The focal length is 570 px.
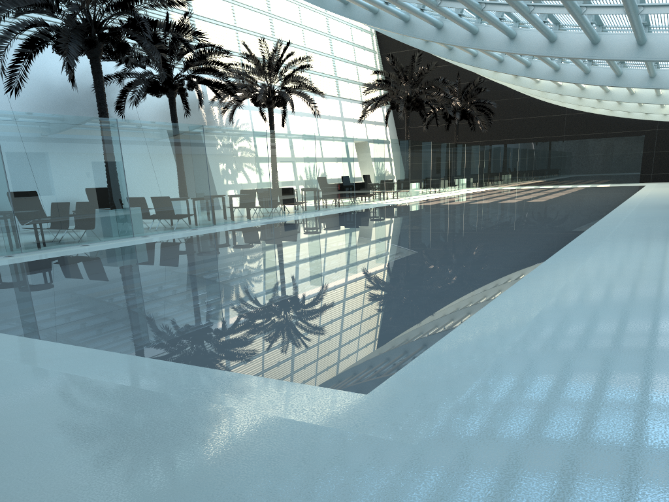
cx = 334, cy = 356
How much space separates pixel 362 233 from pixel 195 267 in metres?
5.15

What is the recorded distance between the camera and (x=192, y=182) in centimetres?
1511

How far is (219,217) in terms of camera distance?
1619 centimetres

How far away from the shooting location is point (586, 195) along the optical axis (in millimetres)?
24674

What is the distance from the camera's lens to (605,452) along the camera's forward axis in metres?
2.56

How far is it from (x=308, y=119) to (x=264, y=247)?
76.0 feet

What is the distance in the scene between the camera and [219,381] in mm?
3777

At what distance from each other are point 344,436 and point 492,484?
31.0 inches

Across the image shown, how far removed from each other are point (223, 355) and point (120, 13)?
39.3 feet

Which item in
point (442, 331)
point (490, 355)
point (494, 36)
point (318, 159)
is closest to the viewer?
point (490, 355)

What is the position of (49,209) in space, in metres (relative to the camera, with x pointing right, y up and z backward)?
(-5.87, 3.04, -11.75)

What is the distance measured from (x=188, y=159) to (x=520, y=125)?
2889 cm

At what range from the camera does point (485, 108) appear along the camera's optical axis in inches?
1416

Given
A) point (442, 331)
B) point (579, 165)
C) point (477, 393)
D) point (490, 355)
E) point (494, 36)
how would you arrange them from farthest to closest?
point (579, 165), point (494, 36), point (442, 331), point (490, 355), point (477, 393)

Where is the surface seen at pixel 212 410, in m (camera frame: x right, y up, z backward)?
(-0.69, -0.30, -3.22)

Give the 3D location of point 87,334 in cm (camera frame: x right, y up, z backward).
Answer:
(-224, 21, -516)

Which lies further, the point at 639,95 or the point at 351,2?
the point at 639,95

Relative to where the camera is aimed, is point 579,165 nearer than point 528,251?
No

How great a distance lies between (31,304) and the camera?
21.6 ft

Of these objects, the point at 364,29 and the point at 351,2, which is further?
the point at 364,29

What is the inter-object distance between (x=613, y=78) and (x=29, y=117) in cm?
1693

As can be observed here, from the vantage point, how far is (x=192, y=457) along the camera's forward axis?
8.81 ft

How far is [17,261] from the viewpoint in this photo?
10415mm
